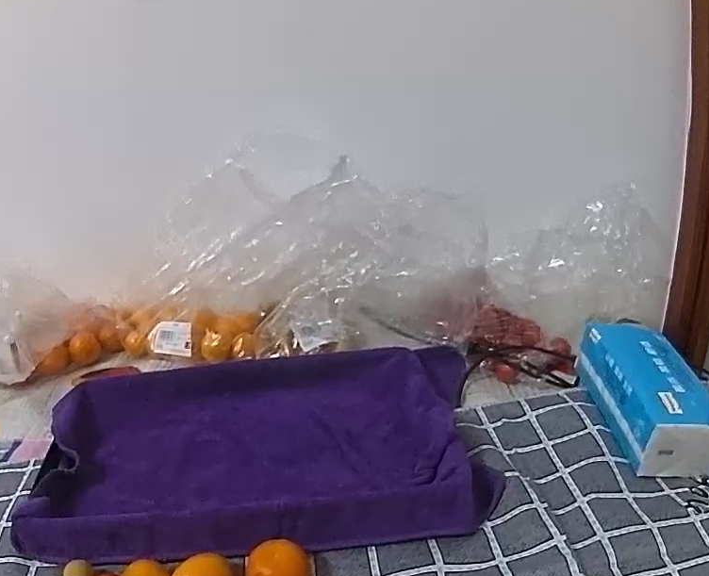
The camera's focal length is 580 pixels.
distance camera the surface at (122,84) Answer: 0.624 m
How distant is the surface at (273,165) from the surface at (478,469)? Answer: 0.418 m
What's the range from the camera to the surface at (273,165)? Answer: 0.666 m
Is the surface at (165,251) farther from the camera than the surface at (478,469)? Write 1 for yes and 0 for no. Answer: 1
